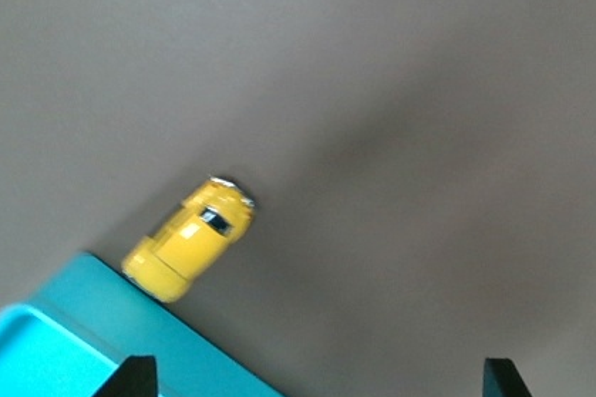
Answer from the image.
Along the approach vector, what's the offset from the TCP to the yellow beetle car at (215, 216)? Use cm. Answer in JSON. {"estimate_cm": 24}
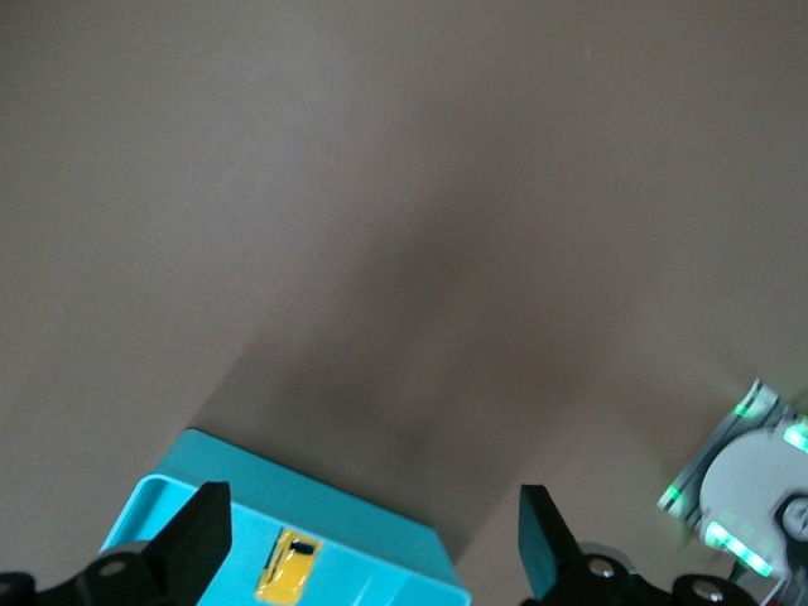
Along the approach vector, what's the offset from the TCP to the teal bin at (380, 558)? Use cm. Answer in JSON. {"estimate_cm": 26}
